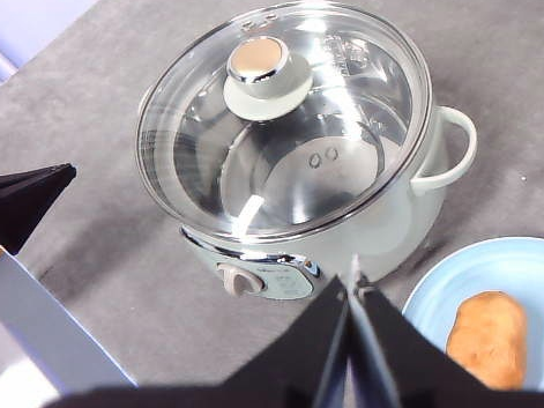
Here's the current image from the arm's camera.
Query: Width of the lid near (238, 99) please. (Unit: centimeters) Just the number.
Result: 24.0
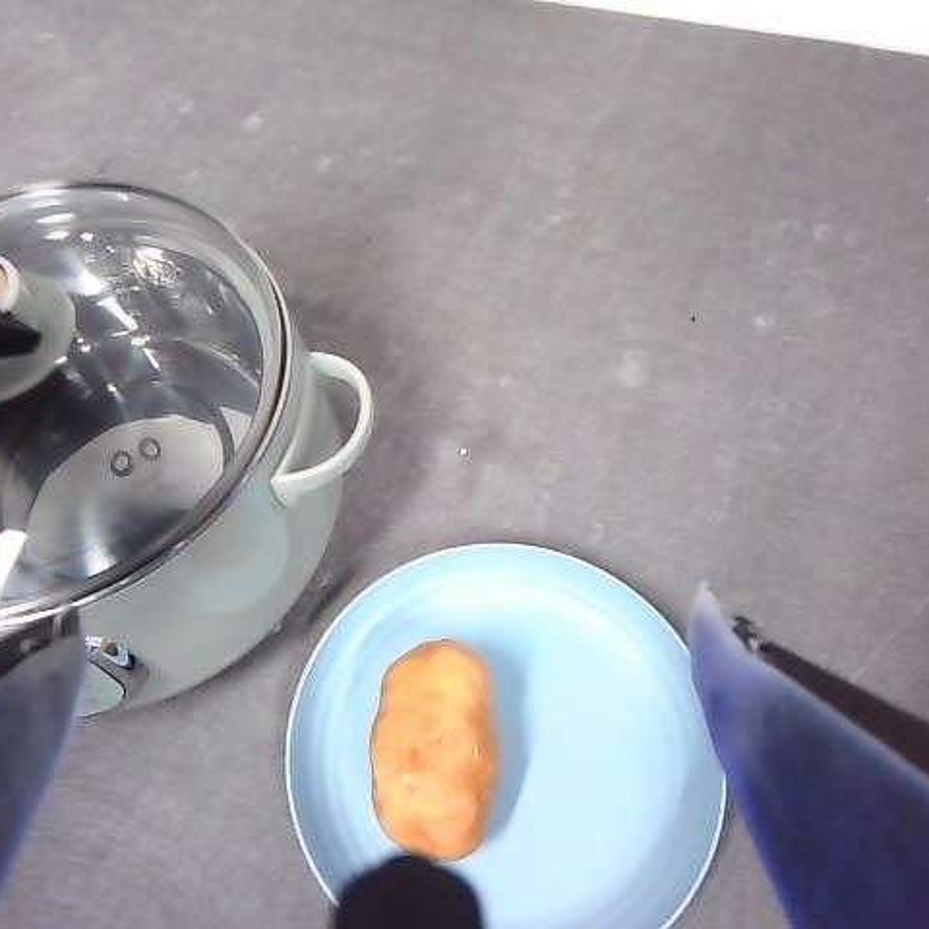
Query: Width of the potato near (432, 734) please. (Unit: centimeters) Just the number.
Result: 5.4
